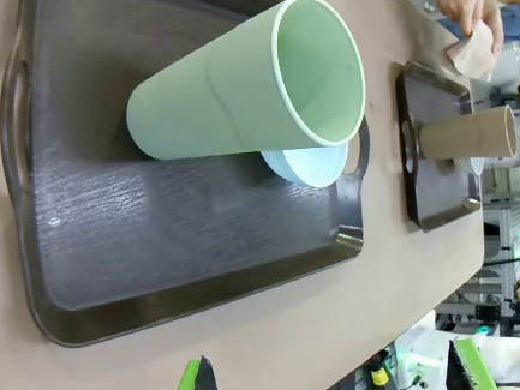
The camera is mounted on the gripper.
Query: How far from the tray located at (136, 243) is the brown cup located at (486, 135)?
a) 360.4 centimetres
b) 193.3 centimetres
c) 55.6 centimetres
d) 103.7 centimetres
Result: c)
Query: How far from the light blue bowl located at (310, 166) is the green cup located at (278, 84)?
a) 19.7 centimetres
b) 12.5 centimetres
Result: a)
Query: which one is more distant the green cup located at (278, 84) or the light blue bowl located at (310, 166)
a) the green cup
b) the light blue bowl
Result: b)
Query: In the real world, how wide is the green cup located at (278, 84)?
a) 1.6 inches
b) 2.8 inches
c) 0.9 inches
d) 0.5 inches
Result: b)
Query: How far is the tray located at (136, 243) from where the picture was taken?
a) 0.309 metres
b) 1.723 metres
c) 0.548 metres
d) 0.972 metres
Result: a)
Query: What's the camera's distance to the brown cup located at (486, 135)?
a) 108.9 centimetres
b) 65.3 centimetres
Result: b)
